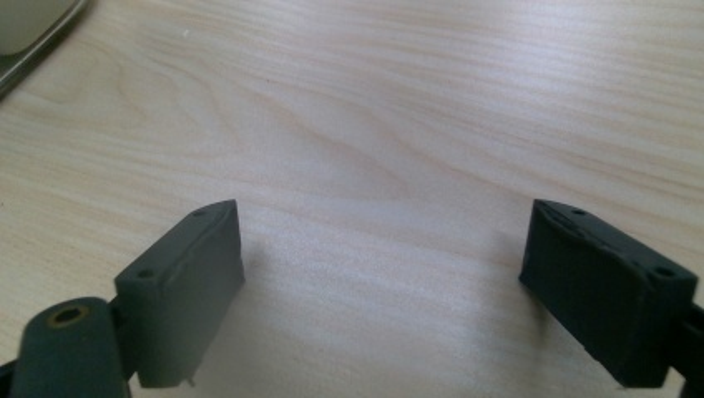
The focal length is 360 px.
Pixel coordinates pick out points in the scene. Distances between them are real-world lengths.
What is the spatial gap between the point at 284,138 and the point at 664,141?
0.430 ft

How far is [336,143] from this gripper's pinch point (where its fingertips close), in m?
0.031

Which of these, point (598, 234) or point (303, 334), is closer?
point (598, 234)

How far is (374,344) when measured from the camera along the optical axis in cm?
9.4

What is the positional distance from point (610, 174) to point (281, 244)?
0.108 m

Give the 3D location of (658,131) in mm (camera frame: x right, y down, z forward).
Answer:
(108, -23, 126)

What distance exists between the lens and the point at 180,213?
111 millimetres

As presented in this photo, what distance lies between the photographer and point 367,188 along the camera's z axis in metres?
0.115

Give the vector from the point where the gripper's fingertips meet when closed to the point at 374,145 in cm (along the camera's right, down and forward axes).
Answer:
(-0.1, -2.5, 1.0)

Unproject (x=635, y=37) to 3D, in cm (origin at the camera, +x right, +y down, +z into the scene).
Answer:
(11.6, -6.6, 14.7)

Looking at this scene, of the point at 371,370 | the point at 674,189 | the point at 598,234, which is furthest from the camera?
the point at 674,189

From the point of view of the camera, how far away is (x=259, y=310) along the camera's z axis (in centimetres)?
9.8

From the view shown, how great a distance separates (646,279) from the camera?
0.060 m

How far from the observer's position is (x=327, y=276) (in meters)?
0.102

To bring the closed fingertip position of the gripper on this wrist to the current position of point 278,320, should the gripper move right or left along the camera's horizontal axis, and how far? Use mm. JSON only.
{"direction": "left", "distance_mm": 28}

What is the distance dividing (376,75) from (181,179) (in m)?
0.079

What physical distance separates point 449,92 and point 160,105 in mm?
106

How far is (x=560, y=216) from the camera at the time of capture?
0.257 ft

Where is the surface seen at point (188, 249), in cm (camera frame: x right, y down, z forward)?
(-3.0, 1.0, 6.7)

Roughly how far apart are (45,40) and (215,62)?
0.065 meters

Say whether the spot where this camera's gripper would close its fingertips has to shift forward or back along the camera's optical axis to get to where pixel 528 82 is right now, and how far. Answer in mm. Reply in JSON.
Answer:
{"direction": "forward", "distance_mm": 23}

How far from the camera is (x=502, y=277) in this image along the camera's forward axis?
10.2 cm

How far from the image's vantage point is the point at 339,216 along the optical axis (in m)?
0.111

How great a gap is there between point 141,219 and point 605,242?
12.0 centimetres

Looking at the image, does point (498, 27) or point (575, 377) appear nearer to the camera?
point (575, 377)

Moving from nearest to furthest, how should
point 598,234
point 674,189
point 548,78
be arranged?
point 598,234 → point 674,189 → point 548,78

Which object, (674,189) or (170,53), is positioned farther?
(170,53)
